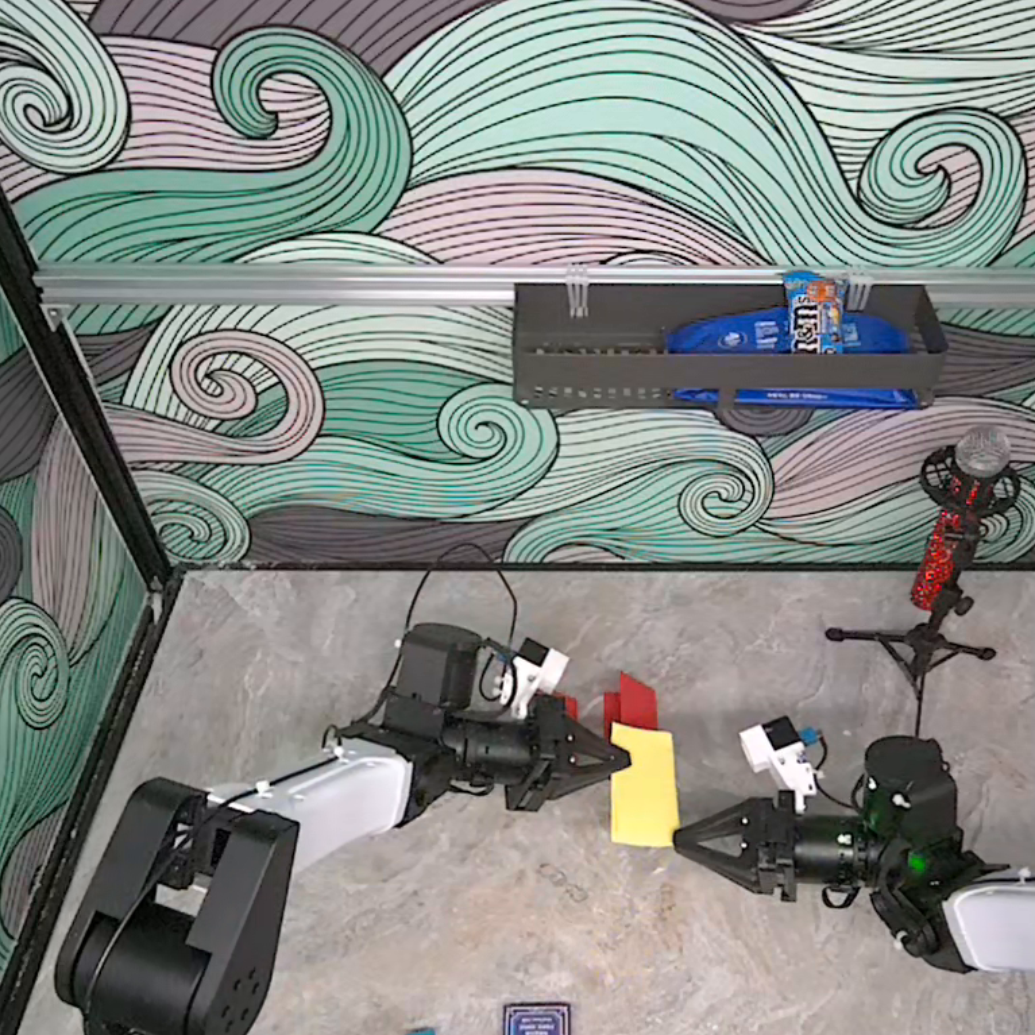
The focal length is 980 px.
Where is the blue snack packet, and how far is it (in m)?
(814, 316), 0.917 m
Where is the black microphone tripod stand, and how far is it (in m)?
(919, 649), 1.077 m
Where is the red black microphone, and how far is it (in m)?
(973, 478), 0.969 m
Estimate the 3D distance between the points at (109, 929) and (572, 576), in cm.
80.3
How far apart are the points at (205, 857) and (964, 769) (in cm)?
79.7
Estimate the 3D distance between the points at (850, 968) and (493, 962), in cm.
33.0
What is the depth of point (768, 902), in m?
0.950
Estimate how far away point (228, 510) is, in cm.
121.9
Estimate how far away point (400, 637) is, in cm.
116.4
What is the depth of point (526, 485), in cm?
119.1
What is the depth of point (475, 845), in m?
0.992
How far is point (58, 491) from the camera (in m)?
1.063
